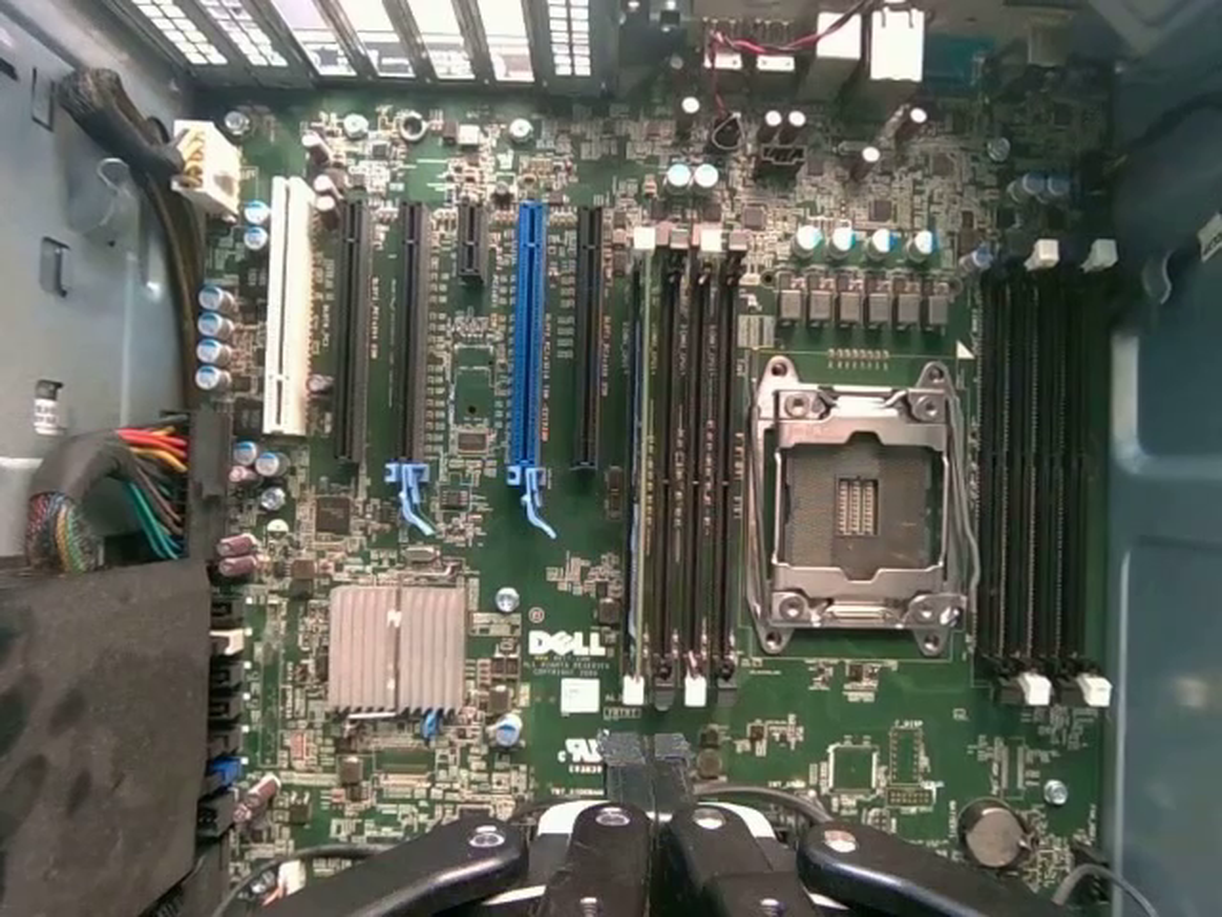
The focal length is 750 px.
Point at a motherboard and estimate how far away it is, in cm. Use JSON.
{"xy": [638, 411], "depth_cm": 26.1}
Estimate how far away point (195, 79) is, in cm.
26.0
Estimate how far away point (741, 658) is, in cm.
26.5
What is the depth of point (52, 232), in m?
0.20
